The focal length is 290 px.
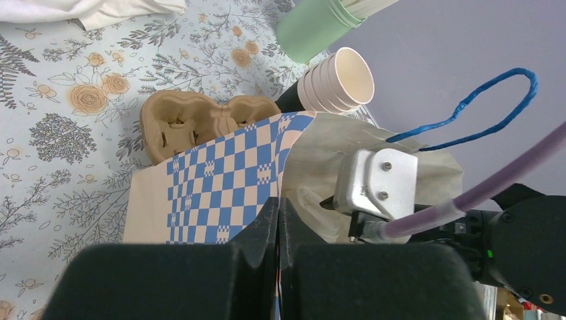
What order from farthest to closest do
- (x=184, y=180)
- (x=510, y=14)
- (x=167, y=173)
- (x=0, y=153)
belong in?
(x=510, y=14)
(x=0, y=153)
(x=167, y=173)
(x=184, y=180)

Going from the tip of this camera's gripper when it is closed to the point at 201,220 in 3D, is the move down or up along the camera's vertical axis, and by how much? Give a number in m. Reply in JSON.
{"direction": "down", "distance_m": 0.021}

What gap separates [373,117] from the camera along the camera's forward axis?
2.551ft

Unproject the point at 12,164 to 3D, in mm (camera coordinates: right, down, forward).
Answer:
(-286, 1, 298)

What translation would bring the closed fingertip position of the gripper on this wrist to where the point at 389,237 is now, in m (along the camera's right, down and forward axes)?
(0.062, 0.024, 0.014)

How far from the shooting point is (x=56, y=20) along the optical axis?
0.322 meters

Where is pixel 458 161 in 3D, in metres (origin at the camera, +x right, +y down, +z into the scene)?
(0.477, -0.006, 0.782)

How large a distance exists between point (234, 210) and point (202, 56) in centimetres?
37.7

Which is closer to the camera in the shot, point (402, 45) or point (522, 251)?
point (522, 251)

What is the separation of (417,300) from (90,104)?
1.393ft

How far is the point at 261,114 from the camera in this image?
0.472m

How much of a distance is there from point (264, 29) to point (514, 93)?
55.8 cm

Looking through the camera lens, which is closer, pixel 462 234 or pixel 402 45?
pixel 462 234

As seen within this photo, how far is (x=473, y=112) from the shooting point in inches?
26.96

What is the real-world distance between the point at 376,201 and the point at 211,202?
0.108 meters

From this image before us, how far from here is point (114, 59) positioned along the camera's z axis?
38.7cm

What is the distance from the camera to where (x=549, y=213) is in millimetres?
140

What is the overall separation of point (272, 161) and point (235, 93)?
0.362 m

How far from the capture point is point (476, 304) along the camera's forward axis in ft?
0.097

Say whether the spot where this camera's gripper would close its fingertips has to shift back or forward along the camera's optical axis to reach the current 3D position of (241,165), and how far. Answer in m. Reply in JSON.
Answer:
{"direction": "forward", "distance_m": 0.036}

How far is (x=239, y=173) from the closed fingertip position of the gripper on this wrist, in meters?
0.045

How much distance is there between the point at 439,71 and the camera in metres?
0.668

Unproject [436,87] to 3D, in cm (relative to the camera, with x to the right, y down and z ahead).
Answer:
(37.1, -18.5, 69.3)

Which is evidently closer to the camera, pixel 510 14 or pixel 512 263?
pixel 512 263

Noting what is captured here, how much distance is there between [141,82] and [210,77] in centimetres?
11.0

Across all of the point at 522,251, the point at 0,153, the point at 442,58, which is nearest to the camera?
the point at 522,251

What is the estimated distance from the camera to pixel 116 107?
374 millimetres
